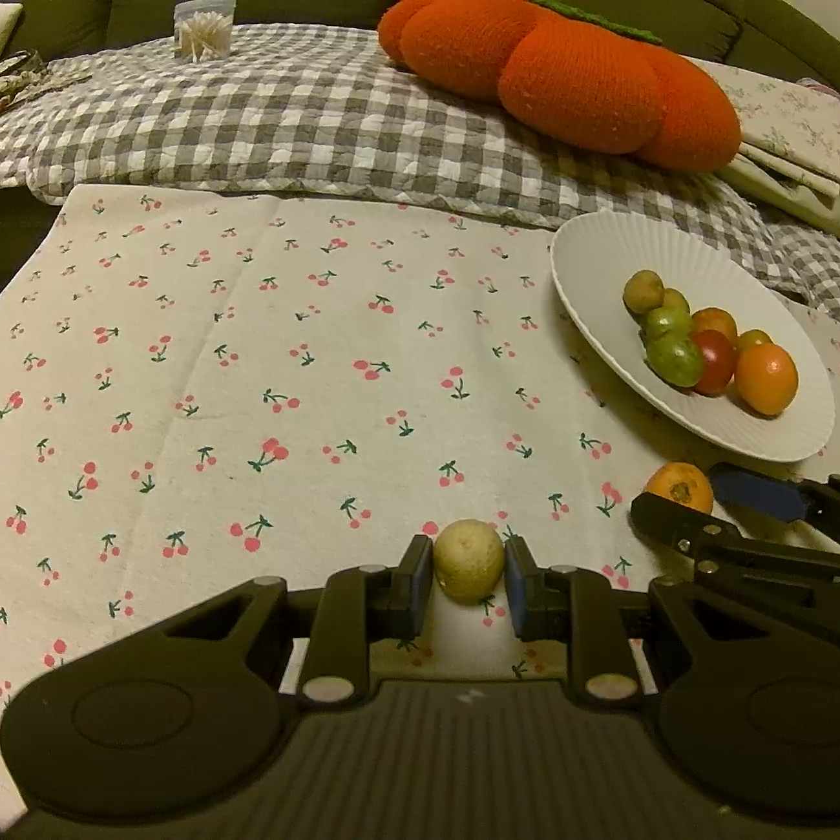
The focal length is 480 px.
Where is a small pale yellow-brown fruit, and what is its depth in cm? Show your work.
Position in the image: (466, 552)
Edge pixels: (468, 519), (468, 602)
Size in pixels = 602 - 519 = 83 px
True size ≈ 2.7 cm
Distance = focal length × true size / size in pixels = 480 × 2.7 / 83 = 15.6 cm
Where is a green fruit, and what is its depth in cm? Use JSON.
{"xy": [674, 357], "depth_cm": 24.3}
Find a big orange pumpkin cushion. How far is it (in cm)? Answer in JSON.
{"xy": [596, 88], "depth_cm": 27.4}
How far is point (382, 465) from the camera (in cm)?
20.3
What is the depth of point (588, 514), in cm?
21.1
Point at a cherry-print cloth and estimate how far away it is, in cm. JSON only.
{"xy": [204, 395], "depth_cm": 20.0}
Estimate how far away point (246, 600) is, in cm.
8.7
